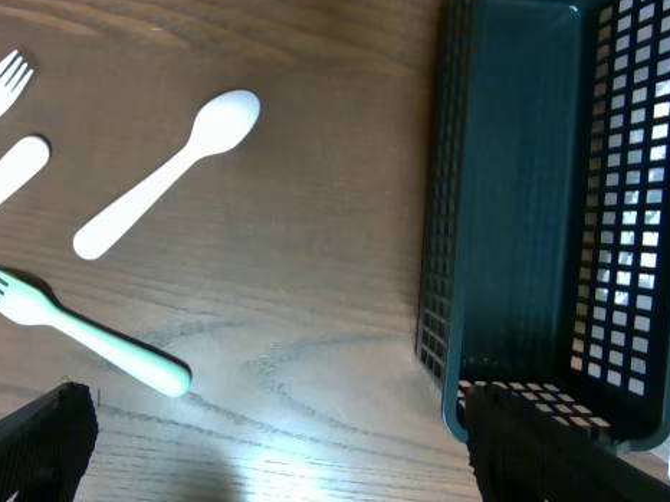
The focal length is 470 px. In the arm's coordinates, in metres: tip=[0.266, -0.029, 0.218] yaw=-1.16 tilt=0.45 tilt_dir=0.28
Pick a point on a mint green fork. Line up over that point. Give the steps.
Mint green fork: pixel (19, 301)
Where the gripper would land: (251, 287)
Gap right in the picture ≈ -0.154 m
Gap up in the picture ≈ -0.009 m
Picture right, in the arm's axes = (cos(yaw), sin(yaw)) = (cos(-1.16), sin(-1.16)) = (0.399, -0.917)
Picture up, in the arm's axes = (-sin(yaw), cos(yaw)) = (0.917, 0.399)
Move = gap right × picture right + gap up × picture up = -0.154 × (0.399, -0.917) + (-0.009) × (0.917, 0.399) = (-0.070, 0.138) m
Target = tip + move = (0.266, -0.029) + (-0.070, 0.138) = (0.196, 0.109) m
Distance to move = √((-0.070)² + 0.138²) = 0.155 m
Lined up to begin with (within 0.02 m)? 0.155 ≥ 0.02, so no
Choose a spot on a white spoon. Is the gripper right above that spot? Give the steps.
White spoon: pixel (227, 115)
Where the gripper would land: (251, 287)
Gap right in the picture ≈ -0.016 m
Gap up in the picture ≈ 0.116 m
Picture right, in the arm's axes = (cos(yaw), sin(yaw)) = (cos(-1.16), sin(-1.16)) = (0.399, -0.917)
Picture up, in the arm's axes = (-sin(yaw), cos(yaw)) = (0.917, 0.399)
Move = gap right × picture right + gap up × picture up = -0.016 × (0.399, -0.917) + 0.116 × (0.917, 0.399) = (0.100, 0.061) m
Target = tip + move = (0.266, -0.029) + (0.100, 0.061) = (0.366, 0.032) m
Distance to move = √(0.100² + 0.061²) = 0.117 m
Lined up (within 0.02 m)? 0.117 ≥ 0.02, so no
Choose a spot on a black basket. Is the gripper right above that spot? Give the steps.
Black basket: pixel (575, 61)
Where the gripper would land: (251, 287)
Gap right in the picture ≈ 0.226 m
Gap up in the picture ≈ 0.161 m
Picture right, in the arm's axes = (cos(yaw), sin(yaw)) = (cos(-1.16), sin(-1.16)) = (0.399, -0.917)
Picture up, in the arm's axes = (-sin(yaw), cos(yaw)) = (0.917, 0.399)
Move = gap right × picture right + gap up × picture up = 0.226 × (0.399, -0.917) + 0.161 × (0.917, 0.399) = (0.238, -0.143) m
Target = tip + move = (0.266, -0.029) + (0.238, -0.143) = (0.504, -0.172) m
Distance to move = √(0.238² + (-0.143)²) = 0.278 m
Lined up (within 0.02 m)? 0.278 ≥ 0.02, so no
